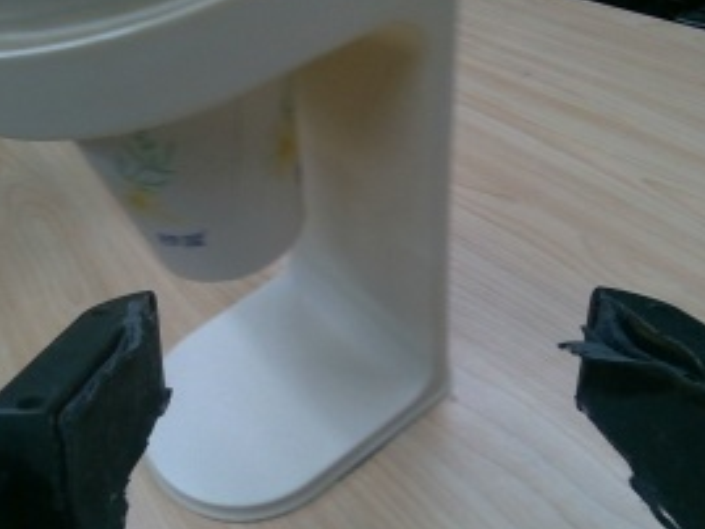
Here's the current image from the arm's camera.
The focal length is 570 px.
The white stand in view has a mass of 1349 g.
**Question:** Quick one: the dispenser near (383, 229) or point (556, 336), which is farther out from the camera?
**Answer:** Point (556, 336)

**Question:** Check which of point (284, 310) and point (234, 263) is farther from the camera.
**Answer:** Point (284, 310)

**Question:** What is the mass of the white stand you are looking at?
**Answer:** The white stand has a mass of 1349 g.

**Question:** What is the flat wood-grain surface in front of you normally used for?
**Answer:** Putting things on

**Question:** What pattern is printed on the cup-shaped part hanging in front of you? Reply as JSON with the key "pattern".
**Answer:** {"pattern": "floral"}

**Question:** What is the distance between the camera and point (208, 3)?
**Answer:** 10.0 cm

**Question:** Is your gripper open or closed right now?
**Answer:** It is open

